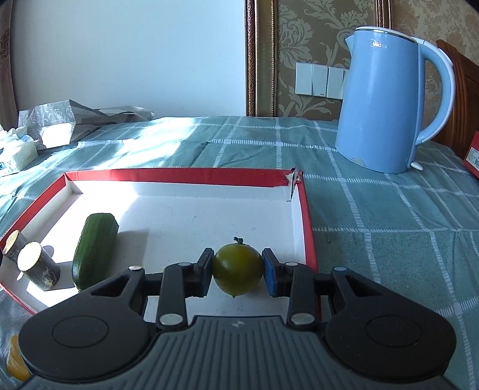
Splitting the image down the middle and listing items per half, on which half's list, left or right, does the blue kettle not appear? left
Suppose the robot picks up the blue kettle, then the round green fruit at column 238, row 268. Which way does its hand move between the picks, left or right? left
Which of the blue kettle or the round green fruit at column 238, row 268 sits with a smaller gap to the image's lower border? the round green fruit
